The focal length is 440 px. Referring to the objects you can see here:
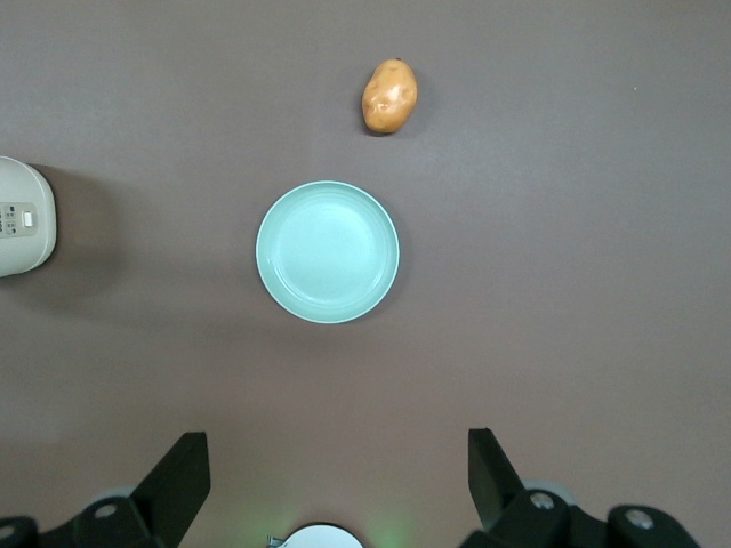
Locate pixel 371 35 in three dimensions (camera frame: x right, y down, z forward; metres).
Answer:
(0.002, -0.321, 0.586)

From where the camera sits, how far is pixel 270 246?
614 millimetres

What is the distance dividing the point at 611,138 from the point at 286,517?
748mm

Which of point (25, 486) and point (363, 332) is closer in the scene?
point (363, 332)

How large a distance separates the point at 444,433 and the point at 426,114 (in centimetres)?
46.9

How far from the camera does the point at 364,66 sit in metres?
0.593

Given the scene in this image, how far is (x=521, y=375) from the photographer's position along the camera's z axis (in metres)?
0.655

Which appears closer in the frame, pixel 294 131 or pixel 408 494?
pixel 294 131

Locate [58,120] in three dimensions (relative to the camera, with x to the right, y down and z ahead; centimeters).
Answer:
(-43.6, -21.6, 61.0)

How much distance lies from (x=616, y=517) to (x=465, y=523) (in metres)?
0.703

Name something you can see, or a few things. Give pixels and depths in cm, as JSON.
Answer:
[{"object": "pale green plate", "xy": [328, 252], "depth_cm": 62.2}, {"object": "orange-brown potato", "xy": [388, 96], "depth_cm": 54.5}, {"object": "small button panel", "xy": [14, 218], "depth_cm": 54.1}]

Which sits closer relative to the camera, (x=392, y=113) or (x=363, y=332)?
(x=392, y=113)

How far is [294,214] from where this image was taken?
0.612 m

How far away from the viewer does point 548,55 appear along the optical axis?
587 mm

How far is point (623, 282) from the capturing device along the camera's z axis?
63.2 centimetres

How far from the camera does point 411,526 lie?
69.7 centimetres

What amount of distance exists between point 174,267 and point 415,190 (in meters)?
0.366

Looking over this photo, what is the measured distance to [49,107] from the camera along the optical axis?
607mm
